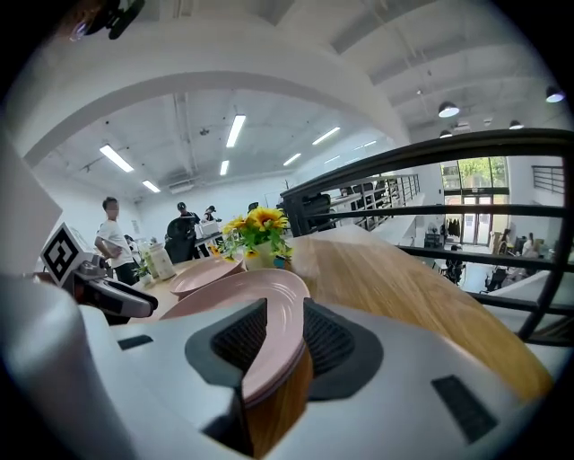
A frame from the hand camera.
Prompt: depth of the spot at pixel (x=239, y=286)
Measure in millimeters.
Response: 263 millimeters.

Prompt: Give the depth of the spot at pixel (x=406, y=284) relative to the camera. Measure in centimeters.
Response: 16.0 centimeters.

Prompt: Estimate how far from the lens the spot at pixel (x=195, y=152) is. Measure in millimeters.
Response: 3529 millimeters.

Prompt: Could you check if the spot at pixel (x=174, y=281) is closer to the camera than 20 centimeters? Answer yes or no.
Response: No.

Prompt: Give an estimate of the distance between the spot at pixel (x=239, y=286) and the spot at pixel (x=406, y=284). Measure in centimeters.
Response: 30.1 centimeters.

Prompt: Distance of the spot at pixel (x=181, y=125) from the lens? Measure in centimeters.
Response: 213.9 centimeters.

